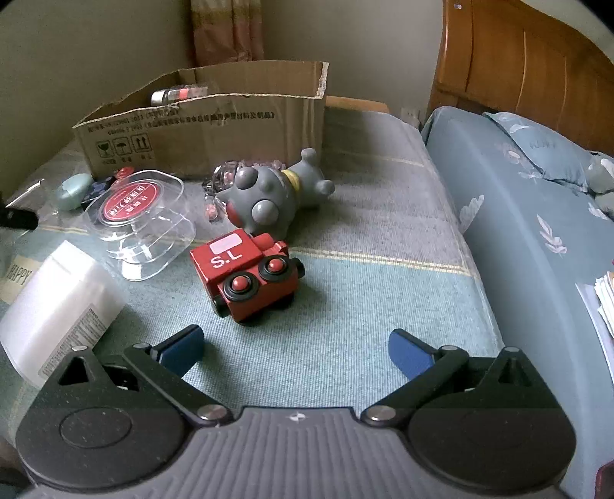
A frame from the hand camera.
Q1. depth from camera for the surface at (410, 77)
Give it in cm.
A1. roughly 96.1 centimetres

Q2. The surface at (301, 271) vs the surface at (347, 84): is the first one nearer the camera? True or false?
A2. true

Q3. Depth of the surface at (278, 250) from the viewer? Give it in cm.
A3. roughly 15.7 centimetres

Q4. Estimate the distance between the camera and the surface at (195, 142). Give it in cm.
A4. roughly 21.7 centimetres

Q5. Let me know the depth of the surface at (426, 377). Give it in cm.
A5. roughly 7.1 centimetres

